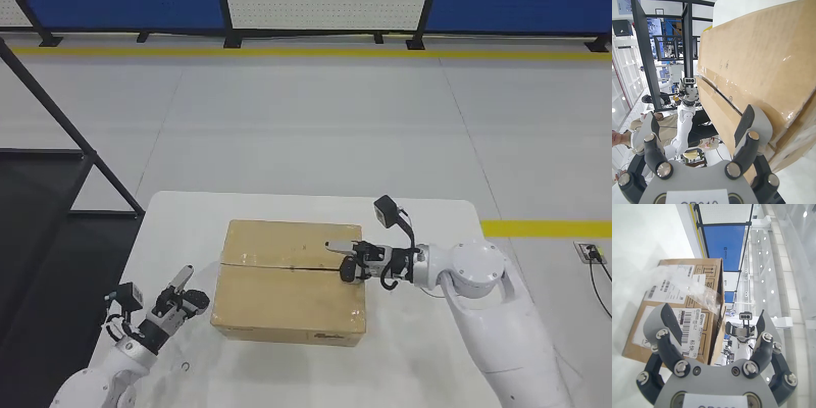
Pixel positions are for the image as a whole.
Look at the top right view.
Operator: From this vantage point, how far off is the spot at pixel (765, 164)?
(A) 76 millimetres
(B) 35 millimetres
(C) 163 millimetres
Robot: (A)
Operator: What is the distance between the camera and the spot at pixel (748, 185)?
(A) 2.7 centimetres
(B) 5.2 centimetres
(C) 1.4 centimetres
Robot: (B)
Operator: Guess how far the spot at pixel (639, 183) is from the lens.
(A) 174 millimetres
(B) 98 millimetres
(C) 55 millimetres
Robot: (C)
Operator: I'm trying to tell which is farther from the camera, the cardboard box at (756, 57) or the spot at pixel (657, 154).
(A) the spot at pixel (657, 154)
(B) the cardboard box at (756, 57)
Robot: (B)
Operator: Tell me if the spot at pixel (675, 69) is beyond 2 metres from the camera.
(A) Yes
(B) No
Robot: (A)
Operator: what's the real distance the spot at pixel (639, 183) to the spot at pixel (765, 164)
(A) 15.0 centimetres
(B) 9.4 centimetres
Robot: (B)
